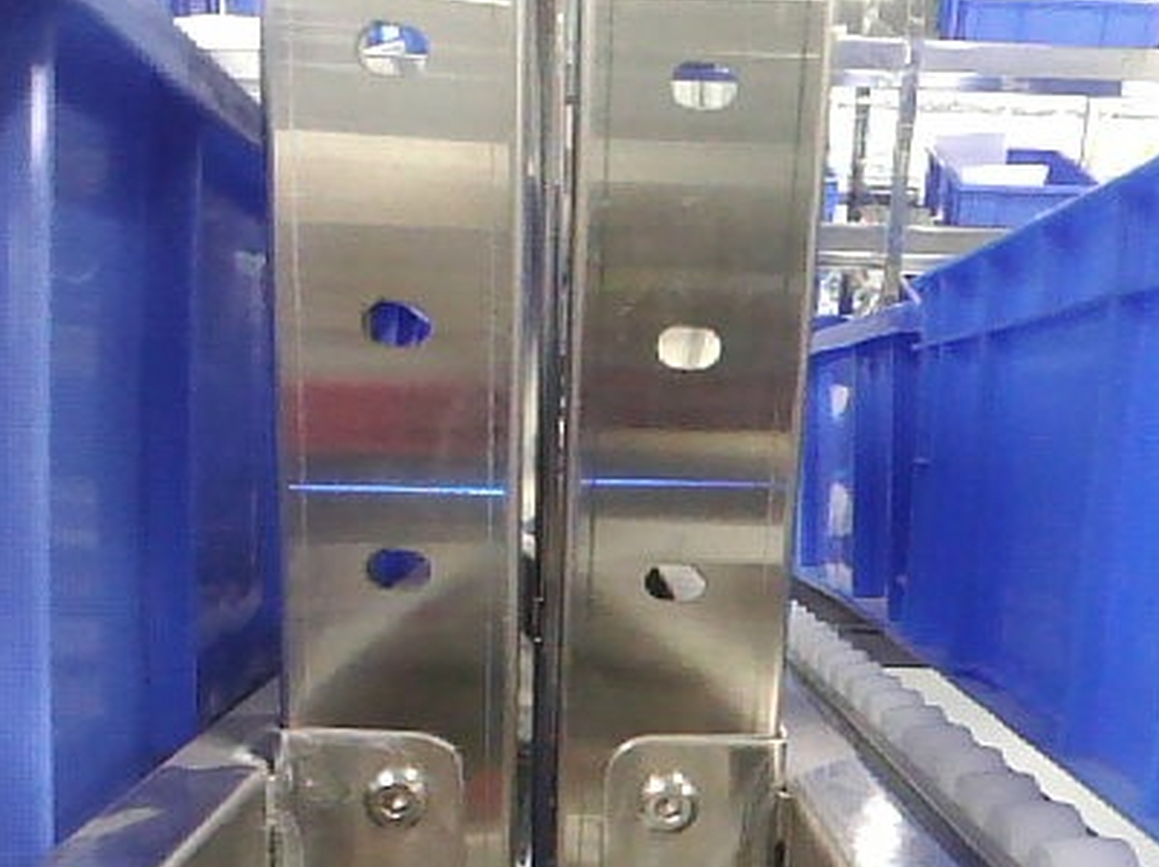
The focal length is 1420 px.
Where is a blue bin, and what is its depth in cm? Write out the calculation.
Position in the image: (856, 429)
Edge pixels: (847, 593), (866, 319)
Size in pixels = √((866 - 847)² + (593 - 319)²) = 275 px
True size ≈ 14.8 cm
Distance = focal length × true size / size in pixels = 1420 × 14.8 / 275 = 76.4 cm
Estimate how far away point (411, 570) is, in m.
0.24
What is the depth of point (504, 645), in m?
0.27
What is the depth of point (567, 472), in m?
0.24
